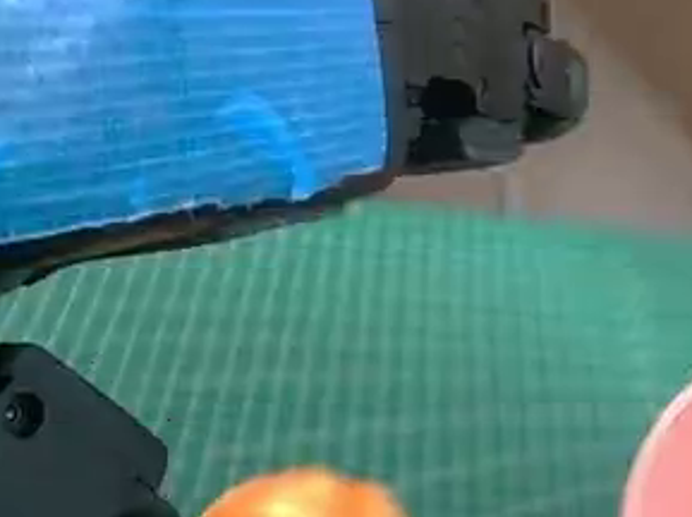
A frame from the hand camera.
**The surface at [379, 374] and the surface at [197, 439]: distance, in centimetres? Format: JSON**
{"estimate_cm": 7.7}

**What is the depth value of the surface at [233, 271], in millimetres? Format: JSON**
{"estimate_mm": 410}

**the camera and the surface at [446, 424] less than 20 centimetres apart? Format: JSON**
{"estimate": false}

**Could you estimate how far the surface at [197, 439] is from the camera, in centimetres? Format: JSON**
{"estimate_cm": 33.6}

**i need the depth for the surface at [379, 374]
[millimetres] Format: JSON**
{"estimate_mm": 369}

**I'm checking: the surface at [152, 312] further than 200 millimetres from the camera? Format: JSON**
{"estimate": true}

